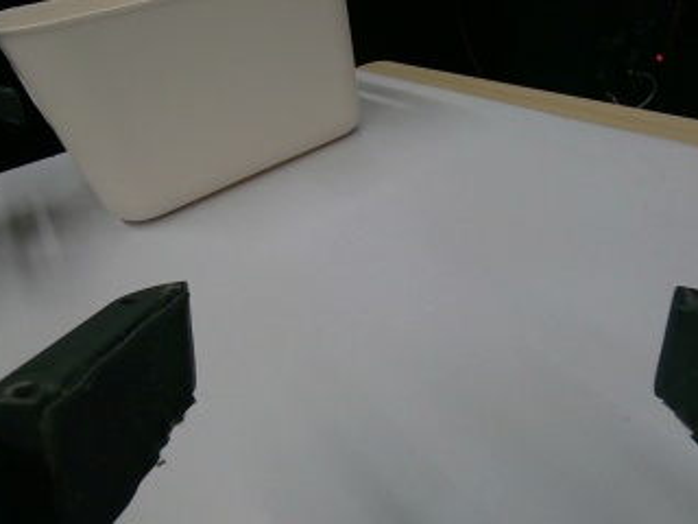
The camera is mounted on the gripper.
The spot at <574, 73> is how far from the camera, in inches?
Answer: About 52.3 inches
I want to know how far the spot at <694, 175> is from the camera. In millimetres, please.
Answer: About 294 millimetres
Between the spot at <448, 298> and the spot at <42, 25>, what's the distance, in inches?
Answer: About 11.3 inches
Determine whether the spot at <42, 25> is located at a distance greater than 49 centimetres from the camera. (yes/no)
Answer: No
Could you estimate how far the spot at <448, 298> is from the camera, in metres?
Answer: About 0.253 metres
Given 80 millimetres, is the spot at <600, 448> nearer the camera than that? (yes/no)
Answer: No
